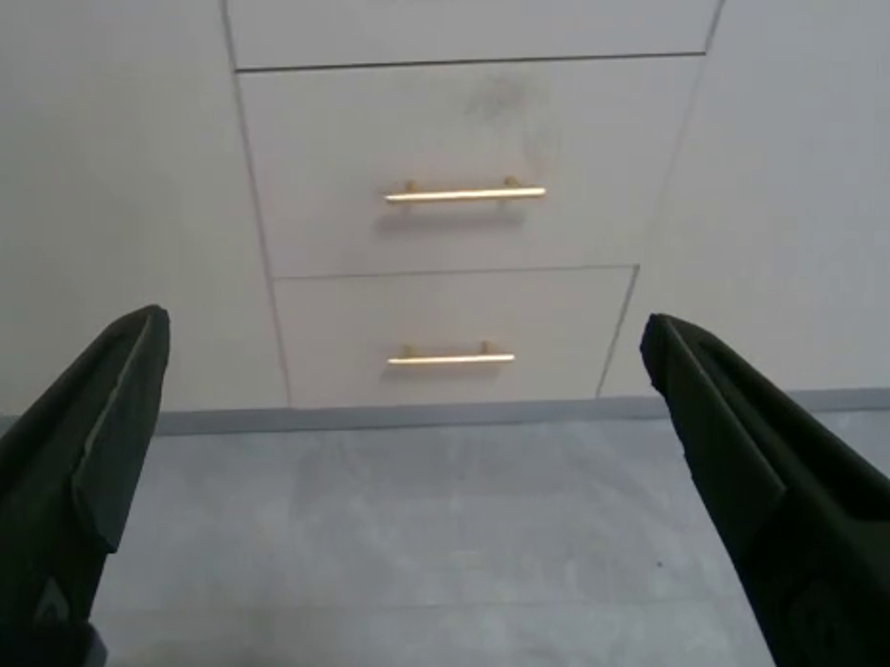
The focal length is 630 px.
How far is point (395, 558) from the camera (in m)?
0.754
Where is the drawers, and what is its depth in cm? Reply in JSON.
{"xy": [464, 143], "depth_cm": 56.9}
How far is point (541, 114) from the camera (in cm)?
55.2
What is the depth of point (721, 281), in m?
0.690
